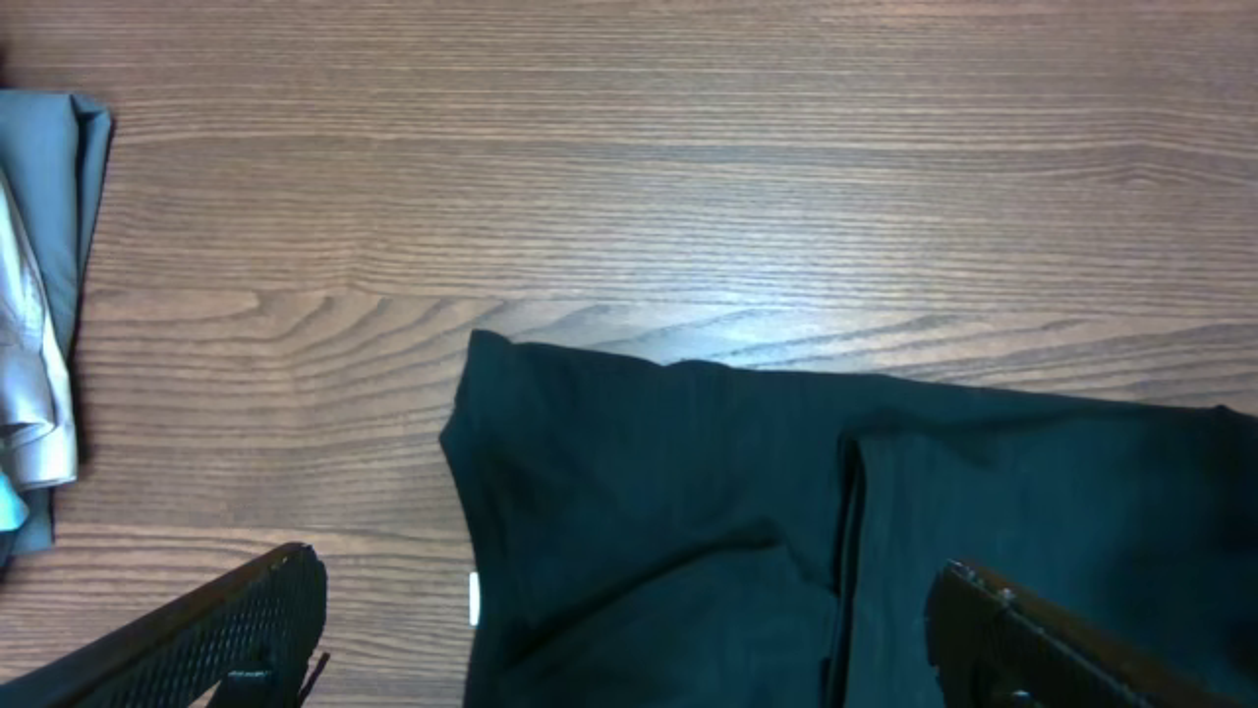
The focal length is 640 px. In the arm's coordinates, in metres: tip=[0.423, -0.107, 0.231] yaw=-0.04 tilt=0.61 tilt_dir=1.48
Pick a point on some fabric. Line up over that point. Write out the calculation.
Fabric: at (722, 512)
Spot straight below the gripper: (612, 493)
Gap right in the picture: about 0.054 m
Gap up in the picture: about -0.009 m
Picture right, in the arm's axes = (cos(yaw), sin(yaw)) = (cos(-0.04), sin(-0.04)) = (0.999, -0.040)
Picture up, in the arm's axes = (-sin(yaw), cos(yaw)) = (0.040, 0.999)
Move = gap right * picture right + gap up * picture up = 0.054 * (0.999, -0.040) + (-0.009) * (0.040, 0.999) = (0.054, -0.011) m
New position = tip + move = (0.423, -0.107) + (0.054, -0.011) = (0.477, -0.118) m
Distance to move = sqrt(0.054^2 + (-0.011)^2) = 0.055 m
Already lined up (within 0.02 m)? 0.055 >= 0.02, so no
